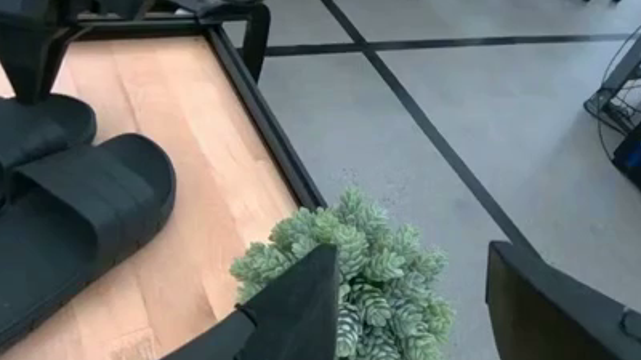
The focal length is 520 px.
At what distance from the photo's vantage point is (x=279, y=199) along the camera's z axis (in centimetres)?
52.0

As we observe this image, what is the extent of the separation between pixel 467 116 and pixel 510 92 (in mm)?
418

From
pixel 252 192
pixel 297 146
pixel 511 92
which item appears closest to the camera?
pixel 252 192

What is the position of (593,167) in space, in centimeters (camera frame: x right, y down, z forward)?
(124.8, -5.8, 225.9)

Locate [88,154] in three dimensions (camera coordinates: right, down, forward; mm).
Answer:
(-189, -21, 439)

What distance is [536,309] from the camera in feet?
0.26

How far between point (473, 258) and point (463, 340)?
1.040 feet

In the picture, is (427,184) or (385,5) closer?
(427,184)

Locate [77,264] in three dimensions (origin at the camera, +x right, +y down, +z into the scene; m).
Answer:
(-0.179, 0.063, 0.397)

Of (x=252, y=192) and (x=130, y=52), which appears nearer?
(x=252, y=192)

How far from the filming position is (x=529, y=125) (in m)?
2.36

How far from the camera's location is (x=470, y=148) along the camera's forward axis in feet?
6.96

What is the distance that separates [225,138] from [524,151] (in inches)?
75.67

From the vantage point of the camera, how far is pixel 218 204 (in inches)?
19.69

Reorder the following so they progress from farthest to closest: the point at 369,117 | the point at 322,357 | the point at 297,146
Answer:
1. the point at 369,117
2. the point at 297,146
3. the point at 322,357

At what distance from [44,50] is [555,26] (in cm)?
346.1

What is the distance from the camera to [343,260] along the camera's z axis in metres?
0.32

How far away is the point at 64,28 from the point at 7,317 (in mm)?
236

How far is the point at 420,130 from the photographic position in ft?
6.96

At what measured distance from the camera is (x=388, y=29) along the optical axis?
264.5cm

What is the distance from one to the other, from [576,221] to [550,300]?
213.3cm

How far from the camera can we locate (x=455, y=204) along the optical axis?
73.29 inches

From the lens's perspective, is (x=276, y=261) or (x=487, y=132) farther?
(x=487, y=132)
